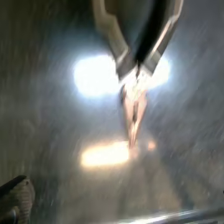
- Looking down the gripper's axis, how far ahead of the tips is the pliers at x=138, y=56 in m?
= 0.092
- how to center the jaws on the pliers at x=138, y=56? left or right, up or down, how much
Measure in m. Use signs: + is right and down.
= [+0.005, -0.043]
